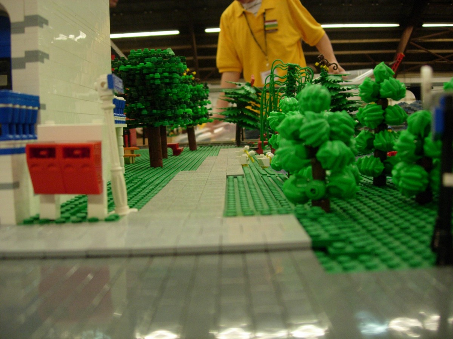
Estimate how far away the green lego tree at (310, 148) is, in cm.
27.0
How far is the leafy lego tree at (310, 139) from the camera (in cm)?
27.0
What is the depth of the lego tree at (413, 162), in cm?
28.8
